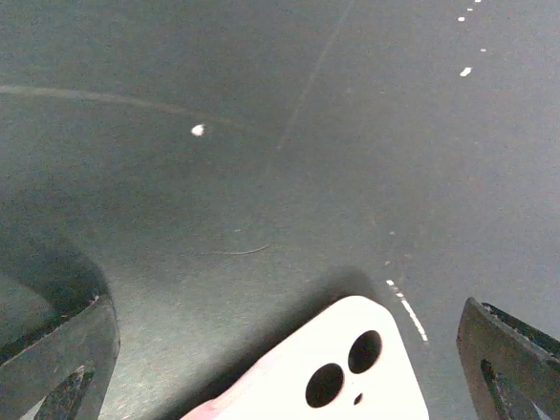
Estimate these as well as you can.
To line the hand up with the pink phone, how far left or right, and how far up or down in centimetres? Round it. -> right: 2 cm, then down: 3 cm
